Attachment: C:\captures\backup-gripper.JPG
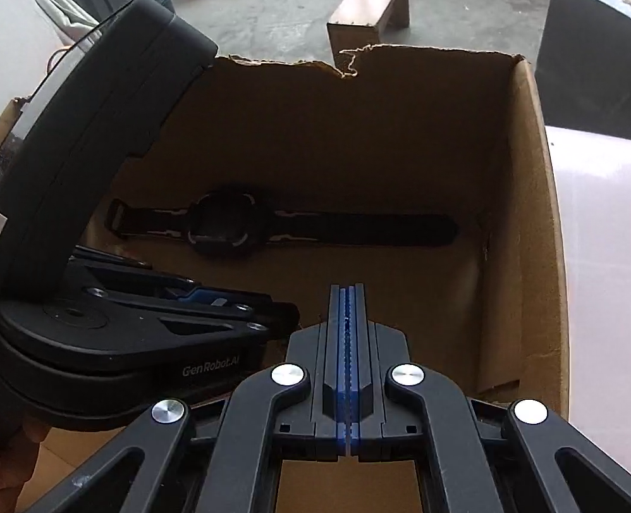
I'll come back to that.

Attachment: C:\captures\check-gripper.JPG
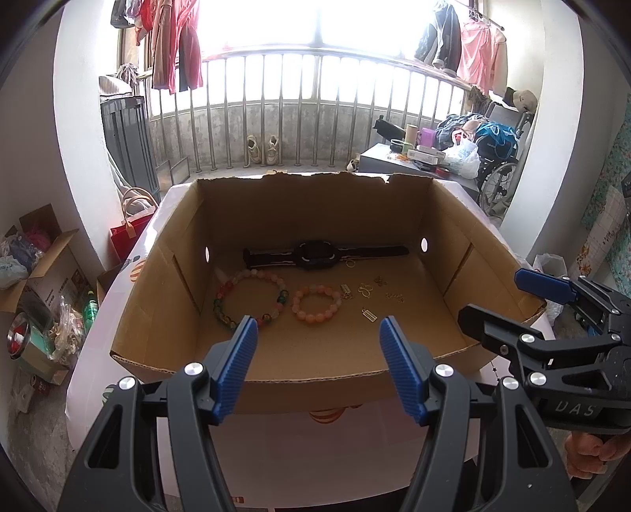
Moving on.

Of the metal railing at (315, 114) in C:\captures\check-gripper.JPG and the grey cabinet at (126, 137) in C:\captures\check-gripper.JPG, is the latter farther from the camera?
Nope

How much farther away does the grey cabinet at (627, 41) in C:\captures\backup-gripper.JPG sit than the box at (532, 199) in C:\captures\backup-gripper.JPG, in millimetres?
Something like 266 mm.

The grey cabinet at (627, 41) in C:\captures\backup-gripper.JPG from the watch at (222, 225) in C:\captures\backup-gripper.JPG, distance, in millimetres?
It's about 622 mm.

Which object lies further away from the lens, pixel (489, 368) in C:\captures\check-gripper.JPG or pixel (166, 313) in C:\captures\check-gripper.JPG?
That would be pixel (489, 368) in C:\captures\check-gripper.JPG.

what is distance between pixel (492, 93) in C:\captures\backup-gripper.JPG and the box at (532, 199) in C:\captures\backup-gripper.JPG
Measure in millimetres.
Estimated: 51 mm.

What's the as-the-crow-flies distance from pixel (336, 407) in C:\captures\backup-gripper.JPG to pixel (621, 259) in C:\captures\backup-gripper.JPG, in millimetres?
197 mm or so.

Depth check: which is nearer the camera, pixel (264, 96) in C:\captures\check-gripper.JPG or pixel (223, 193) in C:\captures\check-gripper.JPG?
Pixel (223, 193) in C:\captures\check-gripper.JPG, by the look of it.

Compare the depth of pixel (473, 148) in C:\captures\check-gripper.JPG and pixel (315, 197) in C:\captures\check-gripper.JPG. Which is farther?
Pixel (473, 148) in C:\captures\check-gripper.JPG sits farther back.

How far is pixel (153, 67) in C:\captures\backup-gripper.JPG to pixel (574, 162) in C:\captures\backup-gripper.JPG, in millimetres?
Roughly 235 mm in a straight line.

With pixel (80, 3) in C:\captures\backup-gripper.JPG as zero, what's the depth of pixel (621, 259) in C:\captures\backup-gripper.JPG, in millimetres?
Depth difference is -618 mm.

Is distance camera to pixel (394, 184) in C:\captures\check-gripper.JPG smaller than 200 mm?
Nope

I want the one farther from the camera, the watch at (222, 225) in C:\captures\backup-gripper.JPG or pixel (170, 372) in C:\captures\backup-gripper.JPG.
The watch at (222, 225) in C:\captures\backup-gripper.JPG.

